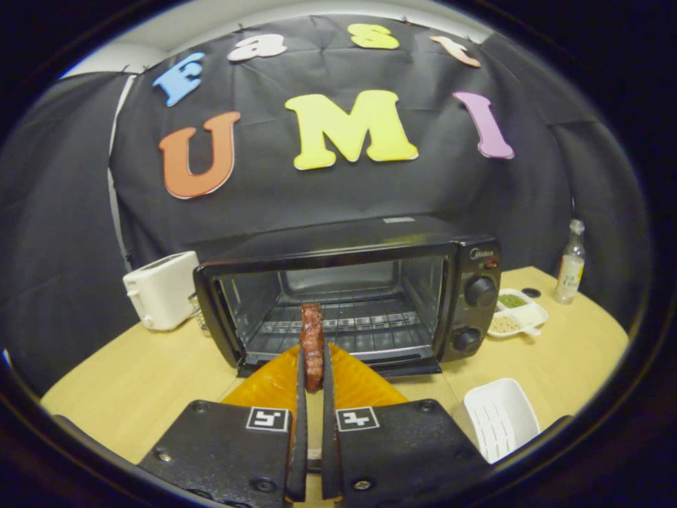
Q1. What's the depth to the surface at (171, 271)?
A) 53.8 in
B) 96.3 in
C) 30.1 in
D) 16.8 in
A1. D) 16.8 in

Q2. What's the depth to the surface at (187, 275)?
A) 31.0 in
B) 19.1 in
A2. B) 19.1 in

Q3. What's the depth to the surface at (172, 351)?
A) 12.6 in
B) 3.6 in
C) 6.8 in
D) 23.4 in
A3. A) 12.6 in

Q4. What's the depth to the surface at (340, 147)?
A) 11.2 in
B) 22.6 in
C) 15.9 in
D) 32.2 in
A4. B) 22.6 in

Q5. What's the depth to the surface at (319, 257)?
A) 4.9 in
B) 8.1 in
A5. B) 8.1 in

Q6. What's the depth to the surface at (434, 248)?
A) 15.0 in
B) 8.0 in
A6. B) 8.0 in

